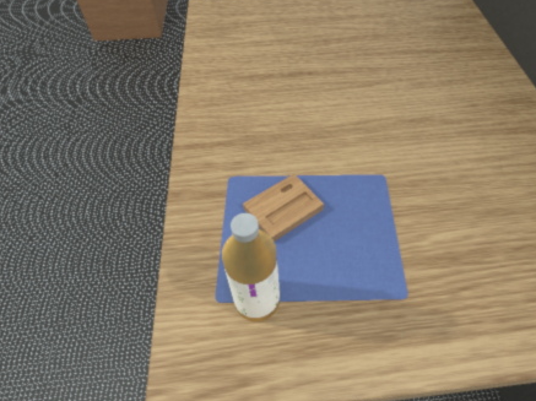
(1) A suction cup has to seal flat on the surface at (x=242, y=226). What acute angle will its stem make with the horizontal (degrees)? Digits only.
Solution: 90
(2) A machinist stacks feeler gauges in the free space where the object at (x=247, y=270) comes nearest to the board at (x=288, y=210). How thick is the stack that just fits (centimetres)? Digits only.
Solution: 6.3
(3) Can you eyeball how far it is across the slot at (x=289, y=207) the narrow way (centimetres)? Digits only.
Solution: 2.1
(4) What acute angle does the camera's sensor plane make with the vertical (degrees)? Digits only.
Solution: 54
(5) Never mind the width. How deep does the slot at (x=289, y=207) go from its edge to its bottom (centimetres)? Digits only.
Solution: 0.8
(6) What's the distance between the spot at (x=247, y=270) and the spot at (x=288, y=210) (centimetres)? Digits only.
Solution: 23.3
